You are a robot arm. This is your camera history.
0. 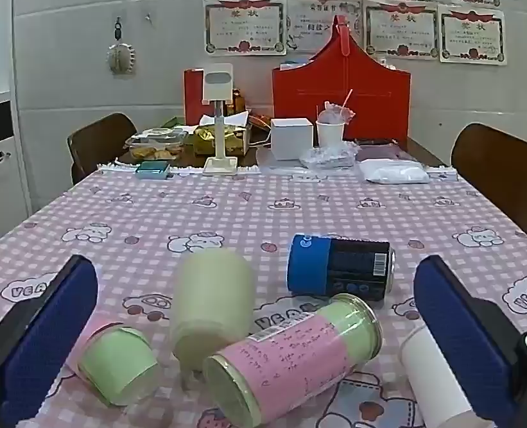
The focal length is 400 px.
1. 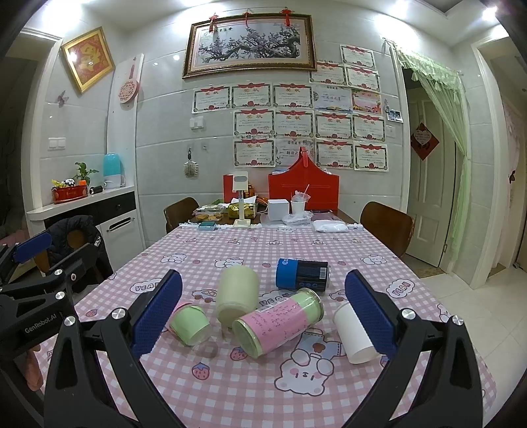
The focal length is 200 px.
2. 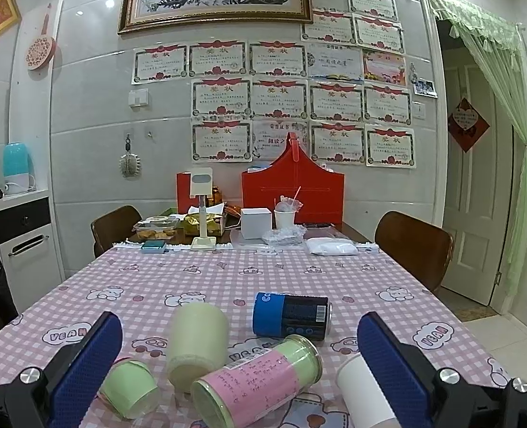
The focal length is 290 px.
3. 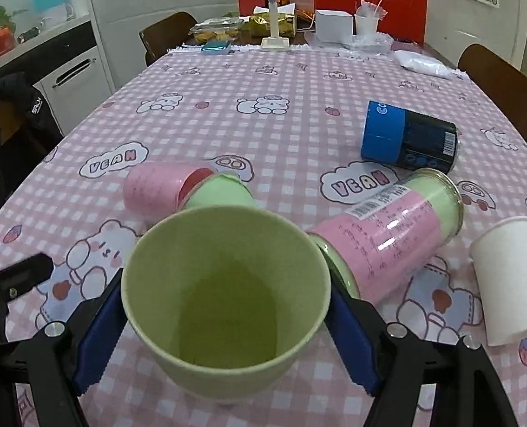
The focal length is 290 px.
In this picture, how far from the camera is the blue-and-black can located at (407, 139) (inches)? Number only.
10.6
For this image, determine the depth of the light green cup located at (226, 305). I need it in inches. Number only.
6.0
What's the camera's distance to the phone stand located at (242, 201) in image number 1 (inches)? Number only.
34.9
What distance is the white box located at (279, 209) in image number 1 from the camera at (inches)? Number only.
38.4
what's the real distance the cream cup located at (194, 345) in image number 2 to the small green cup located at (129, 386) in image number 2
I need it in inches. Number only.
3.6
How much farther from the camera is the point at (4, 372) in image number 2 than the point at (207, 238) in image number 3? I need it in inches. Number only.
4.5
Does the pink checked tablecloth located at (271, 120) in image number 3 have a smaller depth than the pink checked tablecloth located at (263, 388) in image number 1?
nope
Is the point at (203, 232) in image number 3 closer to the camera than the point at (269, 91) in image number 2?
yep
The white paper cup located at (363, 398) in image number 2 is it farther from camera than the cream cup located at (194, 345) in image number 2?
nope
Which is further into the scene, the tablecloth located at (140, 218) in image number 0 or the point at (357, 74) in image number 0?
point at (357, 74) in image number 0
